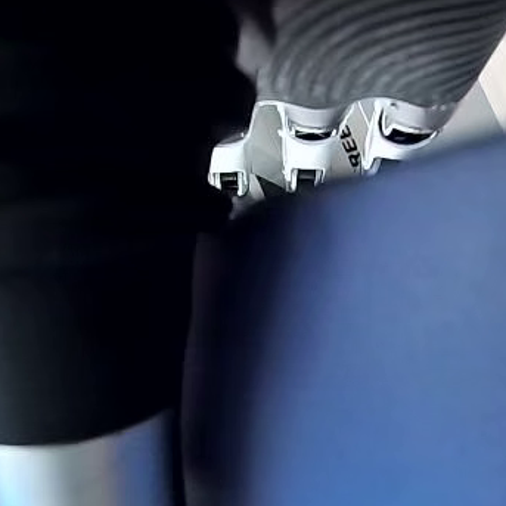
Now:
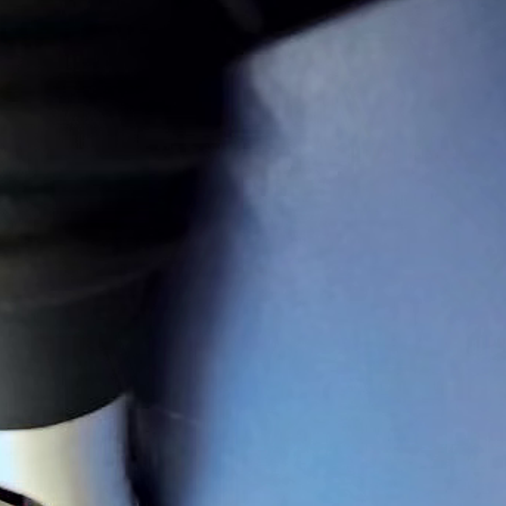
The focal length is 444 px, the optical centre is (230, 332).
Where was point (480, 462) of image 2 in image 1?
out of view
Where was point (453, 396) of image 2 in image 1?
out of view
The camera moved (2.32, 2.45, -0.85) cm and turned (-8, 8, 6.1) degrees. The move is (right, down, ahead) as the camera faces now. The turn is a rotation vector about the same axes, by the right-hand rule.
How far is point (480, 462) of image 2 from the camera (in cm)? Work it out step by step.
Match in image 1: out of view, so can't triangulate
Depth: about 6.8 cm
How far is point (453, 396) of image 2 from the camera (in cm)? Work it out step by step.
Match in image 1: out of view, so can't triangulate
Depth: about 6.6 cm
